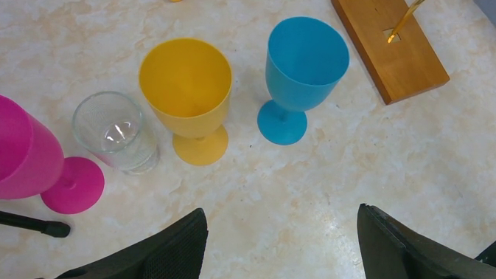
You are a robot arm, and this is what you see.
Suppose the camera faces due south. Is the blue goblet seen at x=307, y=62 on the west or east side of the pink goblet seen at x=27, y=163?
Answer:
west
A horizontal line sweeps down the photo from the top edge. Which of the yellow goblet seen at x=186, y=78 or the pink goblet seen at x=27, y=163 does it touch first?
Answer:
the yellow goblet
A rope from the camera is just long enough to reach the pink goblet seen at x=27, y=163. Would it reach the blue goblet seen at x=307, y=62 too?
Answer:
no
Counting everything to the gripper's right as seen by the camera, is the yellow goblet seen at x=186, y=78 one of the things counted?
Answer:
no
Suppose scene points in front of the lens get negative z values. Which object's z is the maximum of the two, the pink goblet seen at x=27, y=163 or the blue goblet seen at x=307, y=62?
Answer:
the pink goblet
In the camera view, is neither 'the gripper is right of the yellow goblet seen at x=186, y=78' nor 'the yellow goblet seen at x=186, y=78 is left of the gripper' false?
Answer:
yes
